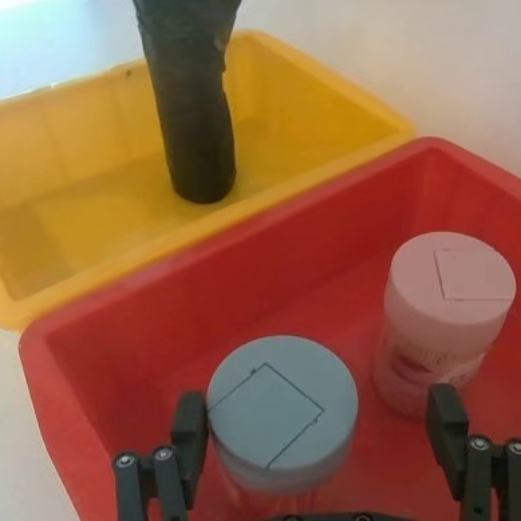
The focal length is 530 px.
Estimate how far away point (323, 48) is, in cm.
43.4
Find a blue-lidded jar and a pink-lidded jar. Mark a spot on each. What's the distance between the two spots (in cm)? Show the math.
Blue-lidded jar: at (276, 407), depth: about 17.0 cm
Pink-lidded jar: at (446, 315), depth: about 19.8 cm
Difference across the image: about 6.9 cm
Depth difference = 19.8 - 17.0 = 2.8 cm
Straight-line distance = sqrt(difference across the image^2 + depth difference^2) = sqrt(6.9^2 + 2.8^2) = 7.4 cm
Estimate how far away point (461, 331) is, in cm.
19.9
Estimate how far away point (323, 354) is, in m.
0.183
